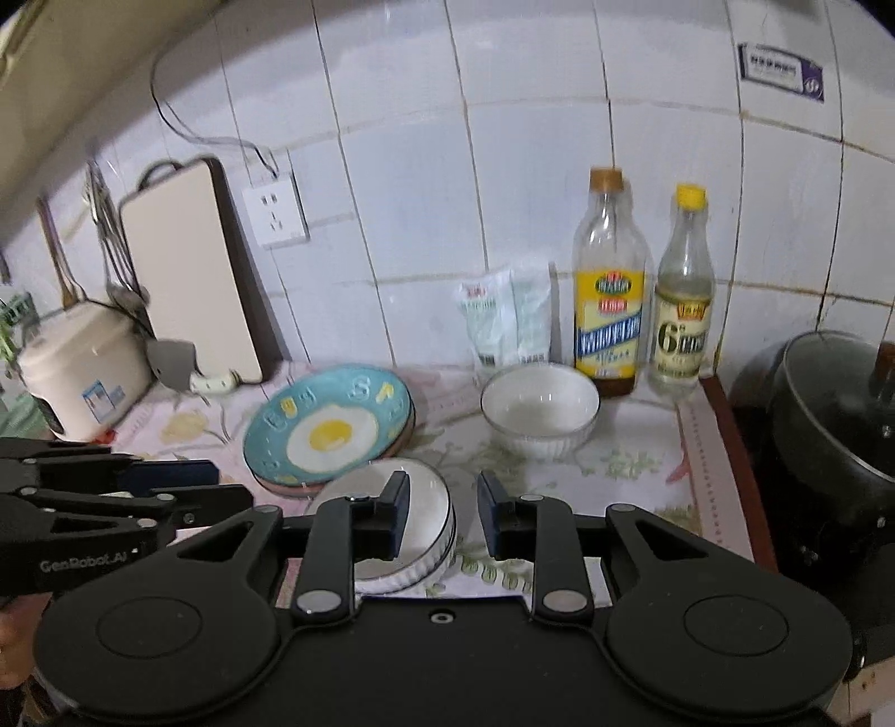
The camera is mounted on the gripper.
Q1. How much is the width of the small bowl at (542, 410)? Tell me briefly.
A1. Looks like 0.114 m.

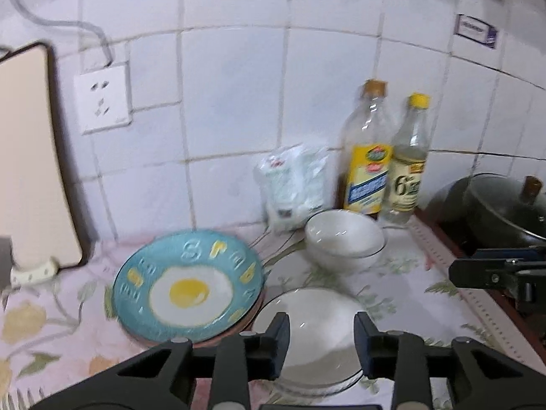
Q2. How much is the width of the bowl at (344, 242)? Tell me briefly.
A2. Looks like 0.118 m.

